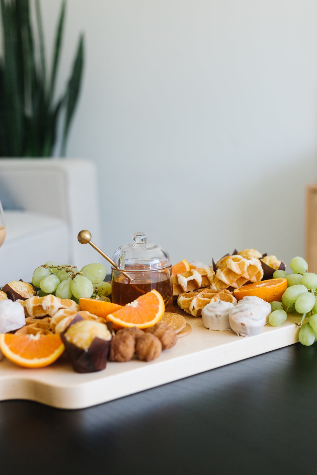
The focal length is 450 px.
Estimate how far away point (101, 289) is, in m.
0.909
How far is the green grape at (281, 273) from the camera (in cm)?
89.5
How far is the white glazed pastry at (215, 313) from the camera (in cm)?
73.5
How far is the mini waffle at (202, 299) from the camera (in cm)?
81.4
